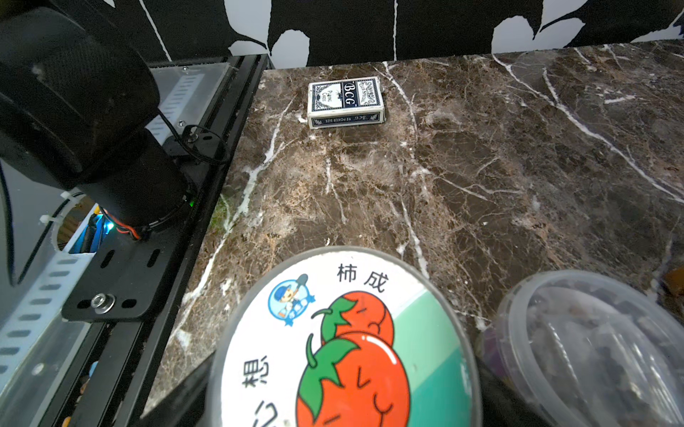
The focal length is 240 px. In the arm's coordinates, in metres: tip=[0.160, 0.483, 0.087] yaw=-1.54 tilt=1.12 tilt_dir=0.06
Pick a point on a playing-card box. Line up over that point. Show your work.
Playing-card box: at (345, 101)
Spot straight below the gripper: (346, 379)
Error right in the image ≈ 0.004 m
Error up in the image ≈ 0.257 m
Image right, in the arm's axes = (cos(yaw), sin(yaw)) = (cos(-1.54), sin(-1.54)) = (0.031, -1.000)
Image up, in the arm's axes = (-sin(yaw), cos(yaw)) = (1.000, 0.031)
Move = error right × image right + error up × image up = 0.004 × (0.031, -1.000) + 0.257 × (1.000, 0.031) = (0.257, 0.004) m
Target = tip + move = (0.160, 0.483) + (0.257, 0.004) = (0.417, 0.487) m
Distance to move = √(0.257² + 0.004²) = 0.257 m
Already lined up (within 0.02 m)? 0.257 ≥ 0.02, so no
